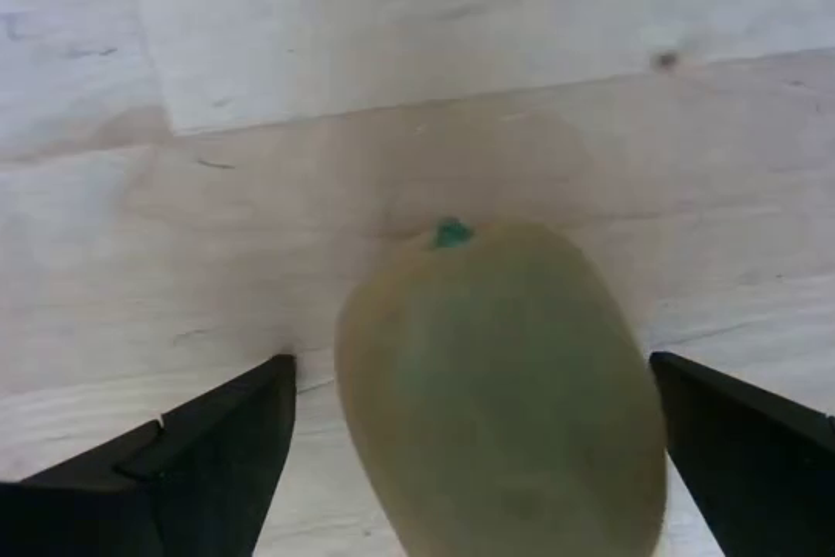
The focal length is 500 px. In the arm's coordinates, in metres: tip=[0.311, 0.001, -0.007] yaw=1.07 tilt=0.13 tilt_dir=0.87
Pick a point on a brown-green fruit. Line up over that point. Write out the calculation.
Brown-green fruit: at (501, 389)
Spot straight below the gripper: (470, 370)
Gap right in the image ≈ 0.002 m
Gap up in the image ≈ 0.007 m, after correcting for the viewing angle (in raw pixels, the point is below the landing spot)
Image right, in the arm's axes = (cos(yaw), sin(yaw)) = (cos(1.07), sin(1.07)) = (0.480, 0.877)
Image up, in the arm's axes = (-sin(yaw), cos(yaw)) = (-0.877, 0.480)
Move = gap right · image right + gap up · image up = 0.002 · (0.480, 0.877) + 0.007 · (-0.877, 0.480) = (-0.005, 0.005) m
Goal = tip + move = (0.311, 0.001) + (-0.005, 0.005) = (0.306, 0.006) m
Length of the move = √((-0.005)² + 0.005²) = 0.007 m
Lined up to begin with (within 0.02 m)? 0.007 < 0.02, so yes
